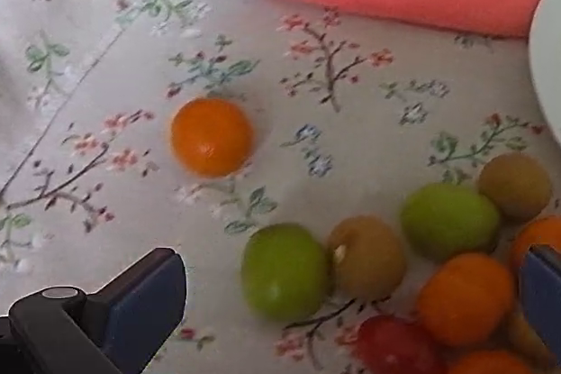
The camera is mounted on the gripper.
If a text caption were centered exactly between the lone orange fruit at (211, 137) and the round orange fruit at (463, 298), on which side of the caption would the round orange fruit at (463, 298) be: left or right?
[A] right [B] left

[A] right

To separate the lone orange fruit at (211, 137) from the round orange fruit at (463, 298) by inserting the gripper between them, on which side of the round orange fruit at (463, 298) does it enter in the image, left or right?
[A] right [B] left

[B] left

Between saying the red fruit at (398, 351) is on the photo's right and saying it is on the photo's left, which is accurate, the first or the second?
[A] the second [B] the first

[B] the first

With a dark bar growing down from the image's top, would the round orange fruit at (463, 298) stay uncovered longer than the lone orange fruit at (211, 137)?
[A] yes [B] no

[A] yes

